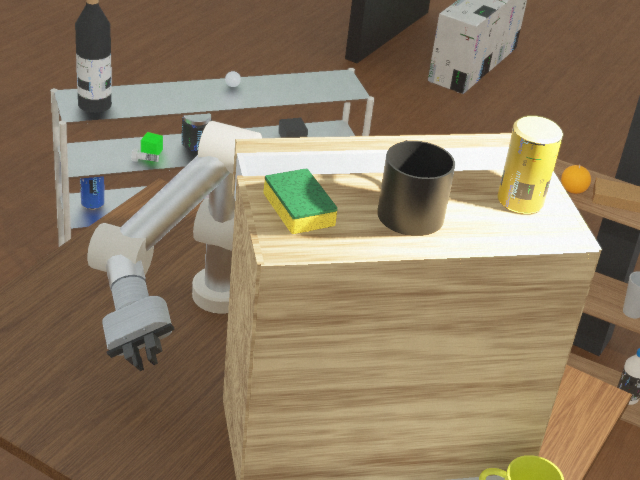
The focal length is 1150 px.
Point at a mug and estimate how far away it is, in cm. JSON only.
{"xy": [414, 195], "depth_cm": 147.9}
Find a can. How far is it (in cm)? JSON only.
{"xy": [529, 164], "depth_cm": 153.1}
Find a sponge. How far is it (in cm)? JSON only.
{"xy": [300, 201], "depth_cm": 150.3}
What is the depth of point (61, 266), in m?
2.084
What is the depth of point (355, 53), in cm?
478.7
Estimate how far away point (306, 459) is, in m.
1.673
